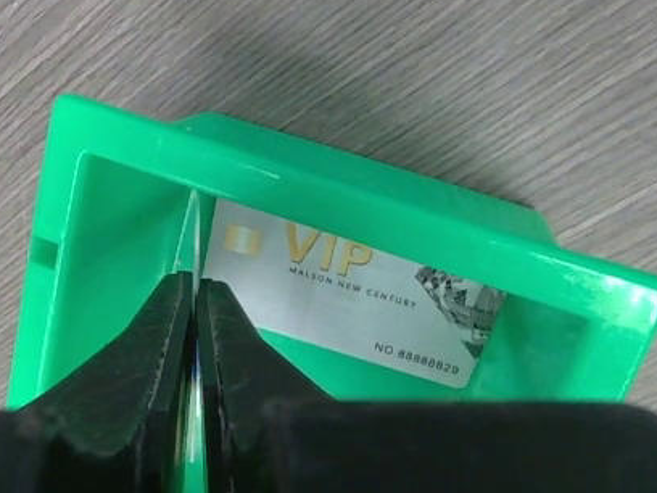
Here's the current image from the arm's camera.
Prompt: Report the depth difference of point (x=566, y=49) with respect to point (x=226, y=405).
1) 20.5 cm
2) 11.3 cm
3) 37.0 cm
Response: 2

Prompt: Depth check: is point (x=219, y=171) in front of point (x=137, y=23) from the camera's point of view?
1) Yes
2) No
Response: 1

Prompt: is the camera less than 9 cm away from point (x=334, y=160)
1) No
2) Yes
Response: 1

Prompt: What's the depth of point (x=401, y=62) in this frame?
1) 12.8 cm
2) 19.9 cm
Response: 2

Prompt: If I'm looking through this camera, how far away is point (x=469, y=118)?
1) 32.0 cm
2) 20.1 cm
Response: 2

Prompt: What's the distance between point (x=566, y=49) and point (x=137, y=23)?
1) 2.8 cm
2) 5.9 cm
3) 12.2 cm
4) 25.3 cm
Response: 3

